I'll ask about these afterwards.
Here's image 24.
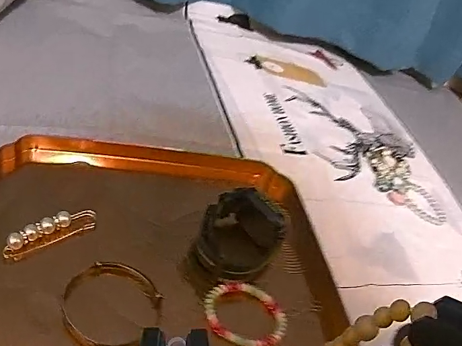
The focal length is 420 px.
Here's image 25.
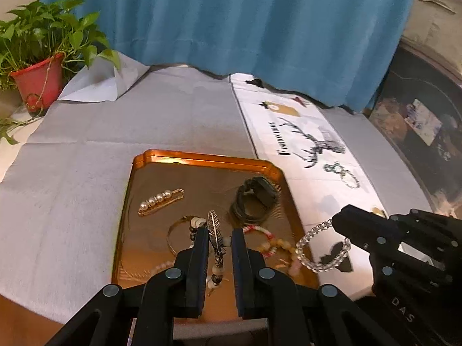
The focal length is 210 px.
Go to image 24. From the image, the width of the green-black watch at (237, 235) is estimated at 2.4 inches.
